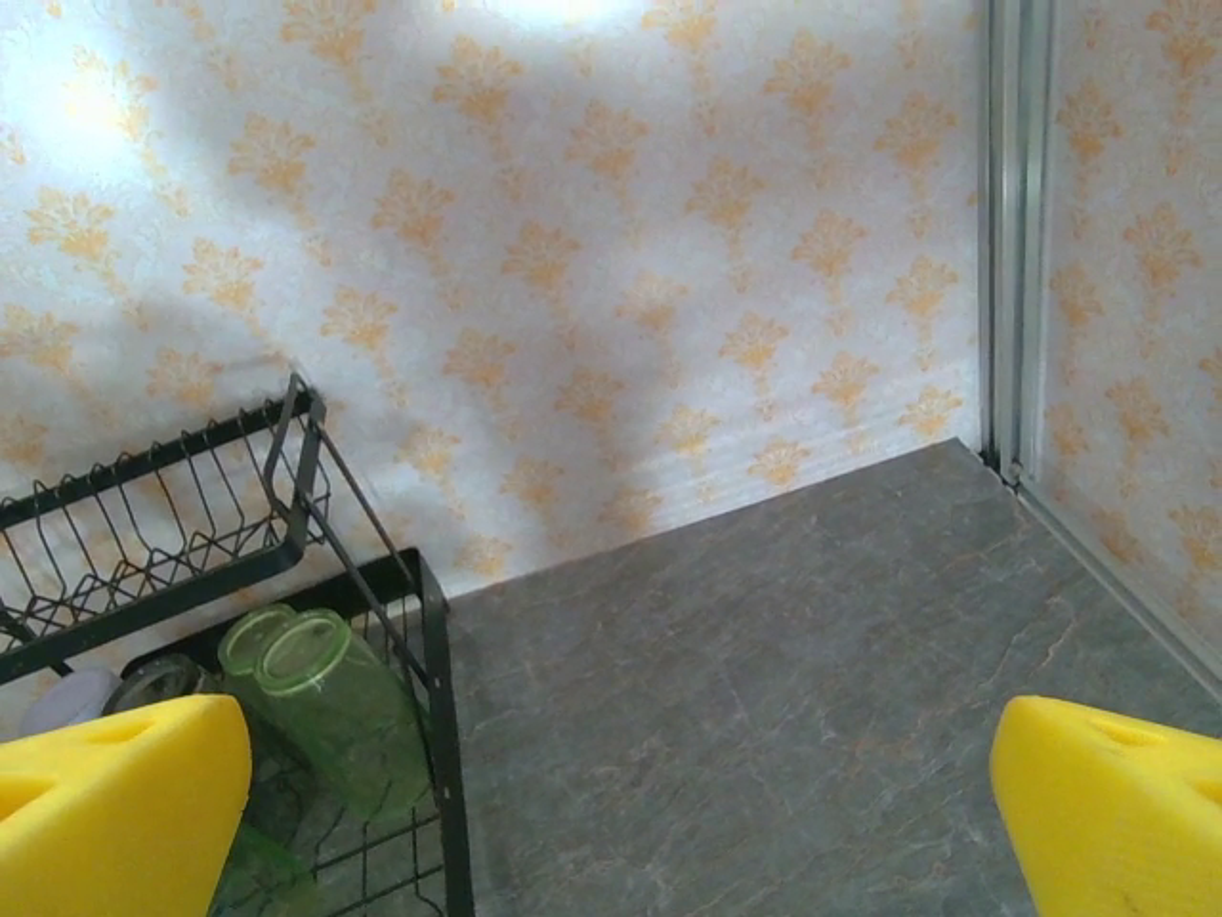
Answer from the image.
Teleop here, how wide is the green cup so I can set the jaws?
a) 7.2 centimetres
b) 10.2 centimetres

a

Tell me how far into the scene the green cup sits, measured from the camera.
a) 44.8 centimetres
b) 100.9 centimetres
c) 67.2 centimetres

a

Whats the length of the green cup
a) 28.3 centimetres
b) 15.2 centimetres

b

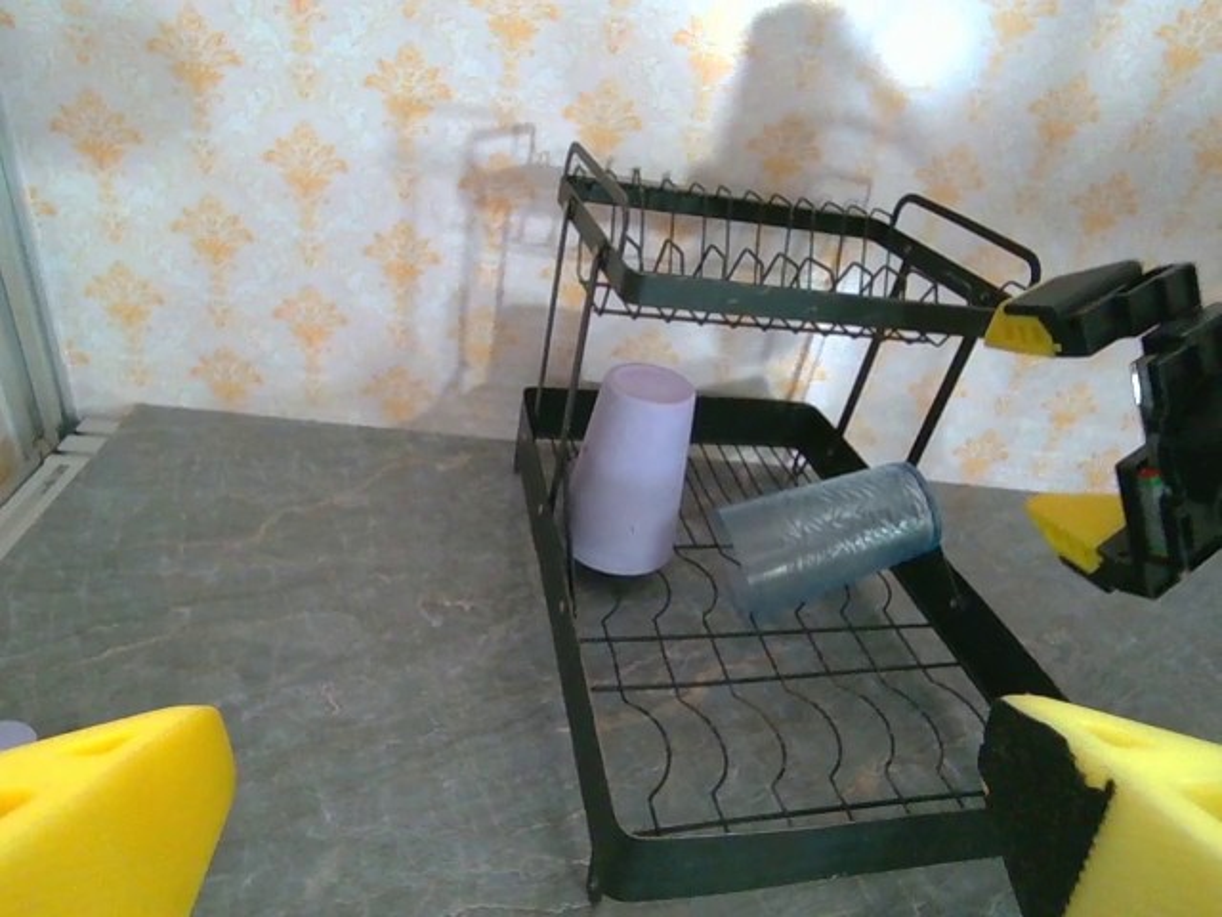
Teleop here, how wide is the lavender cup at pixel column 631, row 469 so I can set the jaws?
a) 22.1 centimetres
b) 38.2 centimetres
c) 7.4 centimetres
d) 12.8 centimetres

c

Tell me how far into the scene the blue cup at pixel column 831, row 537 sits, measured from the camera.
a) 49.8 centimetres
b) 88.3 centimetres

a

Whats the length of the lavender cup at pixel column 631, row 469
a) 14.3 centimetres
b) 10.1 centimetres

a

